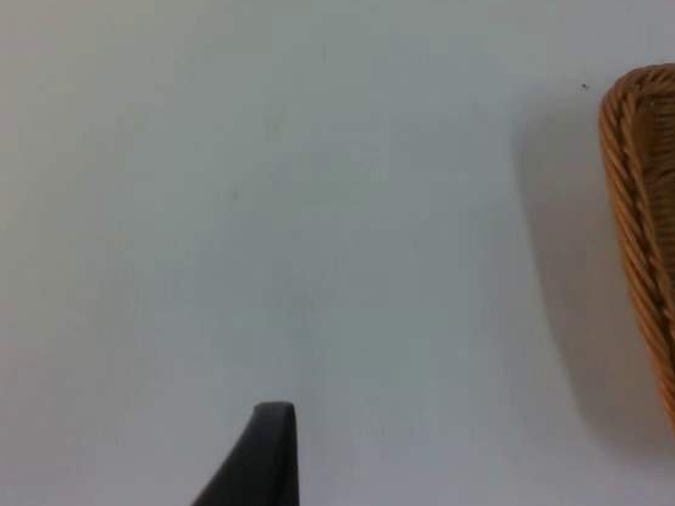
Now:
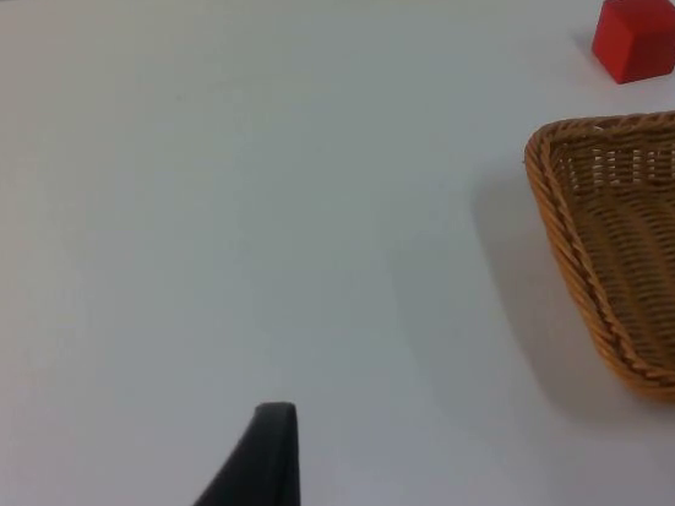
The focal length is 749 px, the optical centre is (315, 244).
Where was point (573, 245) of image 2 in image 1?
[650, 259]
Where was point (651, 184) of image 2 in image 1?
out of view
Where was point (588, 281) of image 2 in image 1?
[663, 312]
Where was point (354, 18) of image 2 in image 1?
out of view
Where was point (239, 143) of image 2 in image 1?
[224, 38]
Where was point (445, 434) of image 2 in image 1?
[461, 466]
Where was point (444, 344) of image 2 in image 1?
[467, 346]
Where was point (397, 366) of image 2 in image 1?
[410, 373]
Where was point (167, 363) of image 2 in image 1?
[134, 353]
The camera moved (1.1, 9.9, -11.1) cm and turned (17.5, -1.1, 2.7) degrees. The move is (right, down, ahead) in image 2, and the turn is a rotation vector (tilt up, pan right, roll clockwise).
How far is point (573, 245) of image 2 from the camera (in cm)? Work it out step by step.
In image 1: (650, 259)
Lens distortion: small
With the camera's turn undone = (650, 259) rotated by (-17.5, 1.1, -2.7) degrees = (691, 480)
Disparity in y = 480 - 245 = 235 px
Pixels from centre = 480 - 244 = 236 px
Depth = (focal length * move down - pixels from centre * move ahead) / disparity = (749 * 9.9 - 236 * (-11.1)) / 235 = (7415.1 - (-2619.6)) / 235 = 10034.7 / 235 = 42.7 cm
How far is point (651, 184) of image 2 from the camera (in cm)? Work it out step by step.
In image 1: out of view, so can't triangulate
Estimated depth ≈ 50.4 cm
